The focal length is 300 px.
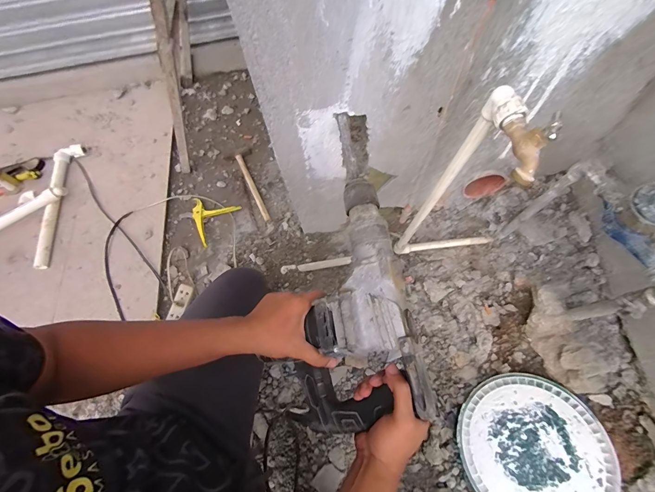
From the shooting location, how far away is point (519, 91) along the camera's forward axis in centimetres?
53.4

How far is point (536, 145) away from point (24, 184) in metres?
1.517

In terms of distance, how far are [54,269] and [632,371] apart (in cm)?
151.5

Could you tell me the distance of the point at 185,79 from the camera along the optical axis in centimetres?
123.2

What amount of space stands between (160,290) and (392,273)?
29.79 inches

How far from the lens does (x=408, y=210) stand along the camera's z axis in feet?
2.836

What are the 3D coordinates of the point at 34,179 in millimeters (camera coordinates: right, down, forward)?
(-1056, -240, 1095)

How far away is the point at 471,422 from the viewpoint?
2.290 ft

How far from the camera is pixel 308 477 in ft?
2.261

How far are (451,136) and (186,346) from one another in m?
0.602

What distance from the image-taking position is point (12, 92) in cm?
125.3

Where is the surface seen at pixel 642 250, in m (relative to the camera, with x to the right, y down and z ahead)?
(0.498, 0.008, 0.481)

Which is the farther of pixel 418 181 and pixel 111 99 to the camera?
pixel 111 99

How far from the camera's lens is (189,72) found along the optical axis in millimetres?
1213

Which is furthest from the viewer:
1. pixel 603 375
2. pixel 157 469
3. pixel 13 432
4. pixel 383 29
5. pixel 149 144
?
pixel 149 144

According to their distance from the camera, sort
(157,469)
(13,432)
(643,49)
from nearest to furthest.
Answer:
1. (13,432)
2. (157,469)
3. (643,49)

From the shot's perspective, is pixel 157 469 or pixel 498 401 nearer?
pixel 157 469

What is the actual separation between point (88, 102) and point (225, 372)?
4.407 ft

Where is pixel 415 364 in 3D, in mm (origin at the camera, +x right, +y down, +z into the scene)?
(107, 144, 369)

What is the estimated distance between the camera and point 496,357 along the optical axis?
2.503ft

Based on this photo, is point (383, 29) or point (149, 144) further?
point (149, 144)

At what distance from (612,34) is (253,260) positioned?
2.859ft

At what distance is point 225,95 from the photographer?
1.246m
